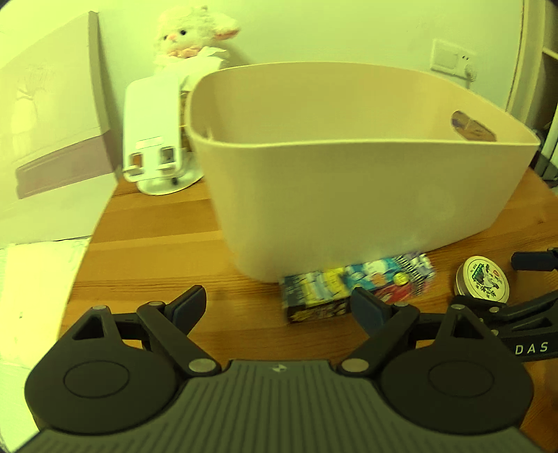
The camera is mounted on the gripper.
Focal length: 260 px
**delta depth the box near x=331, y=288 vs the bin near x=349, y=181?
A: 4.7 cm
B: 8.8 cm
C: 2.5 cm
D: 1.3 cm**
A: 4.7 cm

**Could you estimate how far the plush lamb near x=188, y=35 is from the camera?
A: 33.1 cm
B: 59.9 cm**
A: 33.1 cm

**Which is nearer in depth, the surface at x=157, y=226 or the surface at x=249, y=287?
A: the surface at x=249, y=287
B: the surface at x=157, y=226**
A: the surface at x=249, y=287

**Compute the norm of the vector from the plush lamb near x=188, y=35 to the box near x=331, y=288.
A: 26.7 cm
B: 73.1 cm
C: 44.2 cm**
C: 44.2 cm

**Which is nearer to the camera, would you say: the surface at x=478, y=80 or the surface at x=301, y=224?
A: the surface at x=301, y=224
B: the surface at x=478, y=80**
A: the surface at x=301, y=224

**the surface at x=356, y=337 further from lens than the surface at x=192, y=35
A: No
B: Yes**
A: No

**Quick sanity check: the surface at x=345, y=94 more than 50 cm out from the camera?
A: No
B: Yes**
A: No

